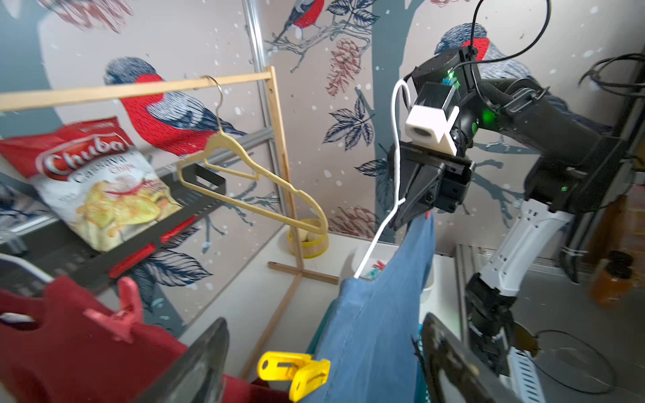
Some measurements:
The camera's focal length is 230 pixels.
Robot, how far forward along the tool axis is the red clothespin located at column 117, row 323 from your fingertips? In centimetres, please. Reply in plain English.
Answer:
It's 4.2 cm.
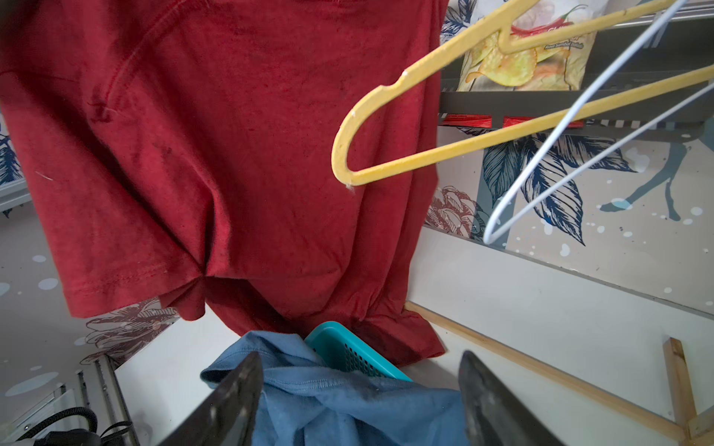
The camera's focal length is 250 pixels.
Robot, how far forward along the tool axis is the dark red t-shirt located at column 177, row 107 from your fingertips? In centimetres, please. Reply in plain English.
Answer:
It's 18.0 cm.
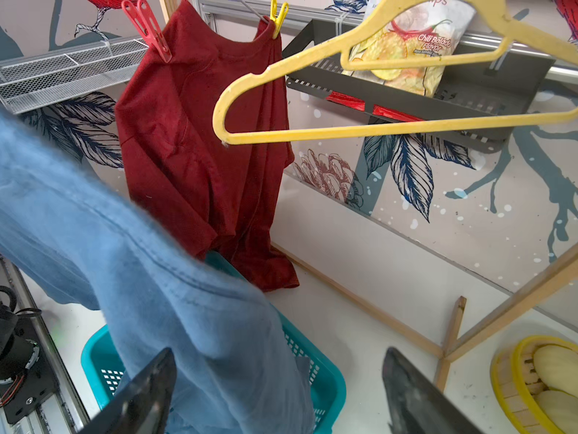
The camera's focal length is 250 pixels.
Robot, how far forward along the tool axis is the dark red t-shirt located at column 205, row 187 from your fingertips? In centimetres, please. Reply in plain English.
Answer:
It's 27.9 cm.
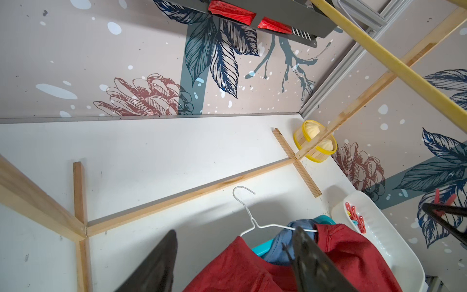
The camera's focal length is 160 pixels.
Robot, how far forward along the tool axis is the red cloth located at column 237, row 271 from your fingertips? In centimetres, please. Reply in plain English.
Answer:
It's 6.9 cm.
